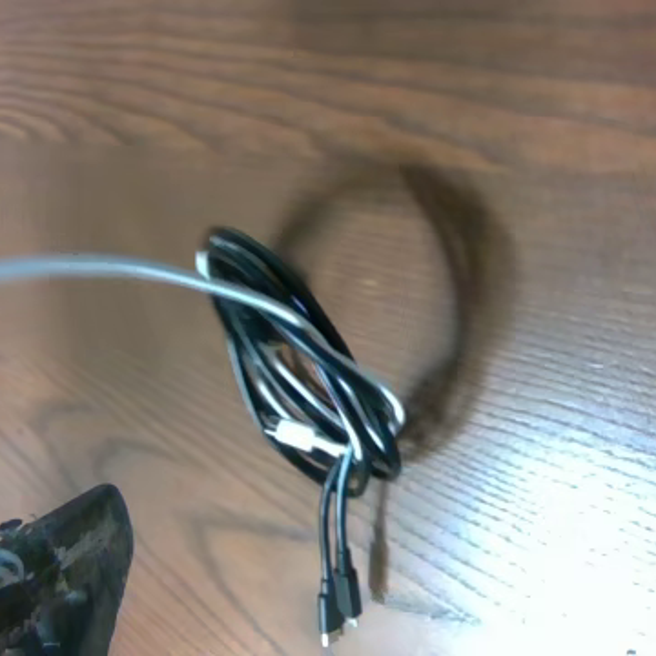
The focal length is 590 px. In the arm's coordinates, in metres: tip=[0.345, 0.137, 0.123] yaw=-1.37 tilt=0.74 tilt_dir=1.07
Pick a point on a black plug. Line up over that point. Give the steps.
Black plug: pixel (328, 604)
Spot straight below the gripper: (615, 433)
Gap right in the picture ~ -0.119 m
Gap up in the picture ~ -0.085 m
Picture right, in the arm's axes = (cos(yaw), sin(yaw)) = (cos(-1.37), sin(-1.37)) = (0.199, -0.980)
Picture up, in the arm's axes = (-sin(yaw), cos(yaw)) = (0.980, 0.199)
Move = gap right * picture right + gap up * picture up = -0.119 * (0.199, -0.980) + (-0.085) * (0.980, 0.199) = (-0.107, 0.100) m
Target = tip + move = (0.345, 0.137) + (-0.107, 0.100) = (0.238, 0.237) m
Length of the move = sqrt((-0.107)**2 + 0.100**2) = 0.146 m
Lined up already (within 0.02 m)? 0.146 >= 0.02, so no
